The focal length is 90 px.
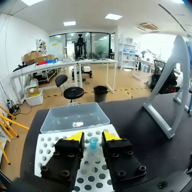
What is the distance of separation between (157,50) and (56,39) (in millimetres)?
6579

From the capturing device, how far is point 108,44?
16.300 ft

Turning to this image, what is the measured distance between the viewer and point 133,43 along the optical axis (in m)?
3.81

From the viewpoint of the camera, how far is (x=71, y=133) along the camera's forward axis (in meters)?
0.12

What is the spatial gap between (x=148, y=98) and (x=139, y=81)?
2.93m

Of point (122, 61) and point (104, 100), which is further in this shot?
point (122, 61)

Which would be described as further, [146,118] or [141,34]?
[141,34]

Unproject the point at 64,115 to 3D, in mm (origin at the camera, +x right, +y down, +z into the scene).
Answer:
(-89, 54, 223)

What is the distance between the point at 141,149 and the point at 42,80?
2.98 meters

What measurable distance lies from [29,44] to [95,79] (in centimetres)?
291.7

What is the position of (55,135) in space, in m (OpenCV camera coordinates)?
(-0.062, 0.061, 0.111)

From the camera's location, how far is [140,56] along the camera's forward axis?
4.06m

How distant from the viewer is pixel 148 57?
2.82m

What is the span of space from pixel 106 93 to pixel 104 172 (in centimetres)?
148.7

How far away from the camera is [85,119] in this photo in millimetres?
221

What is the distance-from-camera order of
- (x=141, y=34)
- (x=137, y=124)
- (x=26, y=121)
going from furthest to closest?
(x=141, y=34), (x=26, y=121), (x=137, y=124)

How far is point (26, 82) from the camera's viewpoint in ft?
6.67

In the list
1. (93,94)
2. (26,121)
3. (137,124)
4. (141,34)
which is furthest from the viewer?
(141,34)

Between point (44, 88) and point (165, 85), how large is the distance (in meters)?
2.49

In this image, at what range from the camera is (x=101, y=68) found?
14.118 feet

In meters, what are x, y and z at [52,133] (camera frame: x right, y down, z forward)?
(-0.071, 0.060, 0.115)

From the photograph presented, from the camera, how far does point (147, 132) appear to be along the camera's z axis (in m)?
0.18

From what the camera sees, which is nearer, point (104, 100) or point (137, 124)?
point (137, 124)
